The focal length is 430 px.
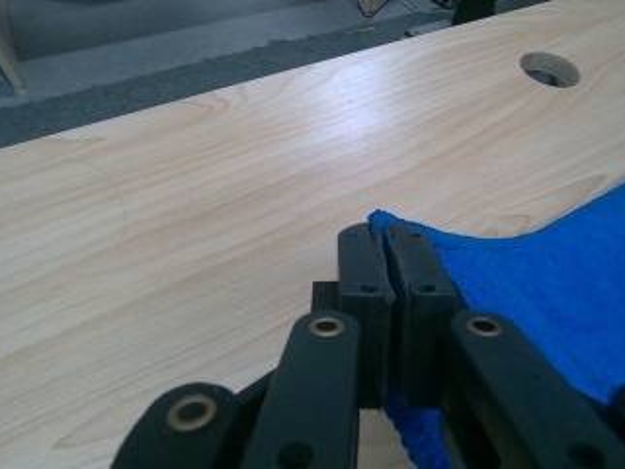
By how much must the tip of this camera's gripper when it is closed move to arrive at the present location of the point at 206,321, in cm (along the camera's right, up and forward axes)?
(-6.5, -3.3, 8.7)

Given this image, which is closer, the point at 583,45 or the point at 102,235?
the point at 102,235

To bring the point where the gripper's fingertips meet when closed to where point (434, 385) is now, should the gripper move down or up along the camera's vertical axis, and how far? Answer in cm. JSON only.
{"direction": "down", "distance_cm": 2.1}

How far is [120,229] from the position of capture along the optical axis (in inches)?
9.00

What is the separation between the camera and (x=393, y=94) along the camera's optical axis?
12.06 inches

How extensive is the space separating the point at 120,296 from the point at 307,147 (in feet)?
0.453

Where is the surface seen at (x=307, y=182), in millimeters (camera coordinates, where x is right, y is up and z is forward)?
(-2, 31, 252)

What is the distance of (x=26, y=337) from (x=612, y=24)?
1.694 ft

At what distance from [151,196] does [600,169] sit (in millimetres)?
284

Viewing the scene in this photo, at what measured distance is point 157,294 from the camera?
0.679ft

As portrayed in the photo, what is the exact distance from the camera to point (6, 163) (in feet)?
0.830

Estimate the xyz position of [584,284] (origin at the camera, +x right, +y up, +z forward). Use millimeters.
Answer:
(142, -26, 212)

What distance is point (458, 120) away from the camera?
293 millimetres

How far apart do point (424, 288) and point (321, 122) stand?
0.733ft

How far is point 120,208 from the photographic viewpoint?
23.7 centimetres

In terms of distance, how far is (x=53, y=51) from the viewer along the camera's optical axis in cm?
130.0

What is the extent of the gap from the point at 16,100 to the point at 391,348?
4.596 ft

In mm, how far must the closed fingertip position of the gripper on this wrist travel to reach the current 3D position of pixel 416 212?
139

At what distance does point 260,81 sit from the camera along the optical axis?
308mm

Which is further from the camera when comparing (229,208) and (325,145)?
(325,145)

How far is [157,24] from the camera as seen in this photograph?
1408 mm

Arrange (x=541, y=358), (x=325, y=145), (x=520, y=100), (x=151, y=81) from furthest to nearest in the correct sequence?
(x=151, y=81)
(x=520, y=100)
(x=325, y=145)
(x=541, y=358)

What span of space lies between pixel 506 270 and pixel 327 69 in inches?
7.85

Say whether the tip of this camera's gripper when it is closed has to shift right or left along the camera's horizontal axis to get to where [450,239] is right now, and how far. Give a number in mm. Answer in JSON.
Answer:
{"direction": "right", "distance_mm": 58}

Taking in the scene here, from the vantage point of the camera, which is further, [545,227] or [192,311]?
[545,227]

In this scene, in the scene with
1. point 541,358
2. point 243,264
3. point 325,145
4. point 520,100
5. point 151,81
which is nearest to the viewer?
point 541,358

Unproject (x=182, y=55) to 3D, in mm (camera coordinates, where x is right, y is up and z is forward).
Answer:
(-396, 547, 1316)
